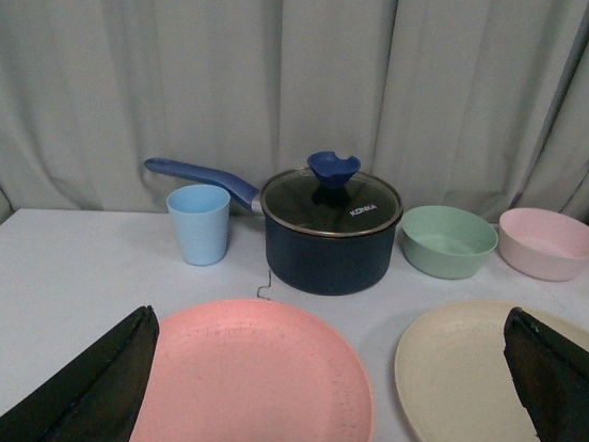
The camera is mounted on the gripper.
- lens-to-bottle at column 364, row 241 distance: not in this picture
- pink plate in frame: yes
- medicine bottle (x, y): no medicine bottle in this image
